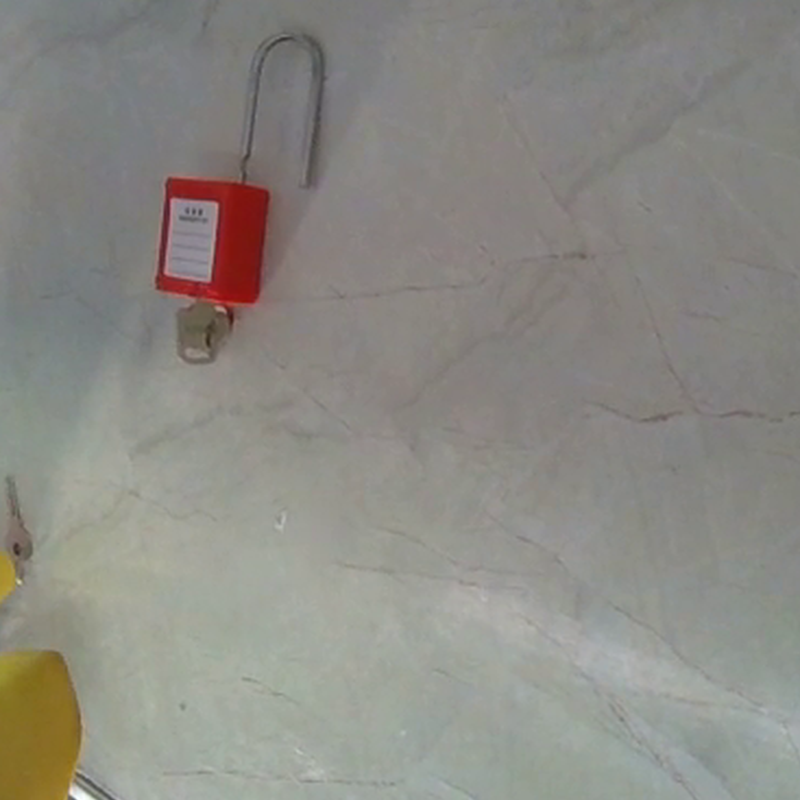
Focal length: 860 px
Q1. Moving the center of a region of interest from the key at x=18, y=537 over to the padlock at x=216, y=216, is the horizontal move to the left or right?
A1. right

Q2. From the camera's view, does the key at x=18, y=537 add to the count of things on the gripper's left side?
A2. yes

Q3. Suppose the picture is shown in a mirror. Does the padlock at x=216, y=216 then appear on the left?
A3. no

